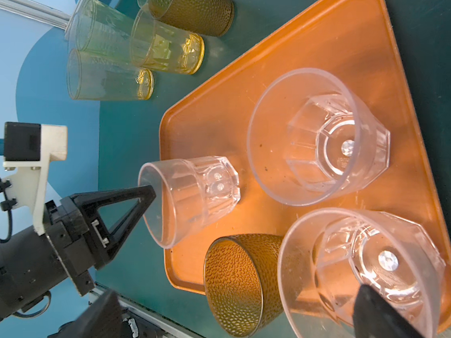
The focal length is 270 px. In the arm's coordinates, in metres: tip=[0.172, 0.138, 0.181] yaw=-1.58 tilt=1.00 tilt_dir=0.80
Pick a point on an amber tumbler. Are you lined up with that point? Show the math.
Amber tumbler: at (242, 257)
Going straight down, the gripper lands at: (393, 242)
Error right in the picture ≈ -0.095 m
Error up in the picture ≈ -0.014 m
Picture right, in the arm's axes = (cos(yaw), sin(yaw)) = (cos(-1.58), sin(-1.58)) = (-0.009, -1.000)
Picture up, in the arm's axes = (-sin(yaw), cos(yaw)) = (1.000, -0.009)
Move = error right × picture right + error up × picture up = -0.095 × (-0.009, -1.000) + (-0.014) × (1.000, -0.009) = (-0.013, 0.095) m
New position = tip + move = (0.172, 0.138) + (-0.013, 0.095) = (0.159, 0.233) m
Distance to move = √((-0.013)² + 0.095²) = 0.096 m
Lined up (within 0.02 m)? 0.096 ≥ 0.02, so no
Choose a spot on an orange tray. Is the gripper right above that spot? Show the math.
Orange tray: at (338, 37)
Going straight down, the gripper lands at: (393, 242)
Error right in the picture ≈ -0.033 m
Error up in the picture ≈ 0.172 m
Picture right, in the arm's axes = (cos(yaw), sin(yaw)) = (cos(-1.58), sin(-1.58)) = (-0.009, -1.000)
Picture up, in the arm's axes = (-sin(yaw), cos(yaw)) = (1.000, -0.009)
Move = error right × picture right + error up × picture up = -0.033 × (-0.009, -1.000) + 0.172 × (1.000, -0.009) = (0.172, 0.031) m
New position = tip + move = (0.172, 0.138) + (0.172, 0.031) = (0.344, 0.169) m
Distance to move = √(0.172² + 0.031²) = 0.175 m
Lined up (within 0.02 m)? 0.175 ≥ 0.02, so no
